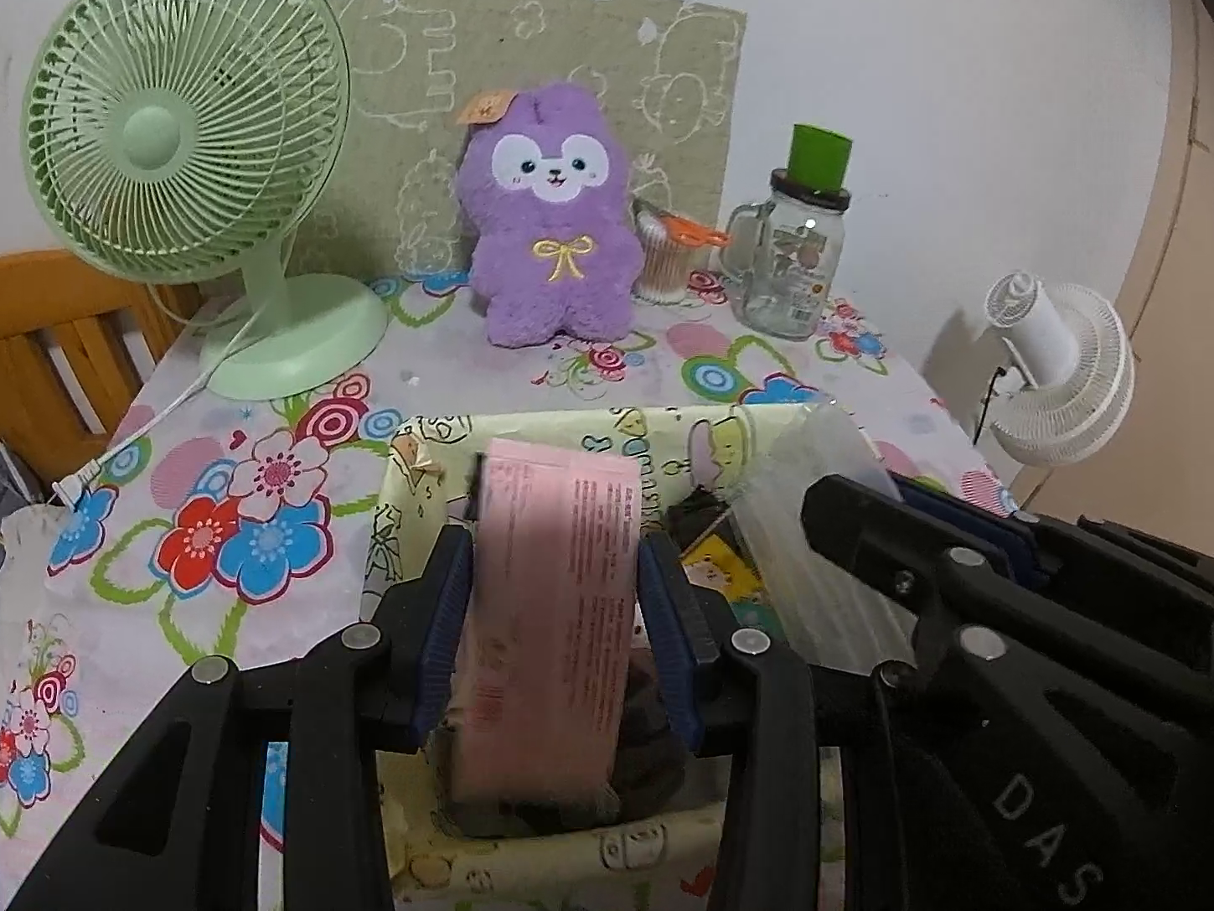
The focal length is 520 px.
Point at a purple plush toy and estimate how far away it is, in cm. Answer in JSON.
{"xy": [549, 216], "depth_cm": 36.1}
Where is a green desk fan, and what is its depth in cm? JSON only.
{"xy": [193, 157], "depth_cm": 19.6}
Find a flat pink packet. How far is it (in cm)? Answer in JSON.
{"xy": [557, 610], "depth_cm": 11.3}
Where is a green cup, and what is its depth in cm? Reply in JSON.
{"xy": [820, 158], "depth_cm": 33.4}
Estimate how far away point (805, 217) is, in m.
0.362
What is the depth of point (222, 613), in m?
0.215
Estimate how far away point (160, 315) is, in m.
0.423
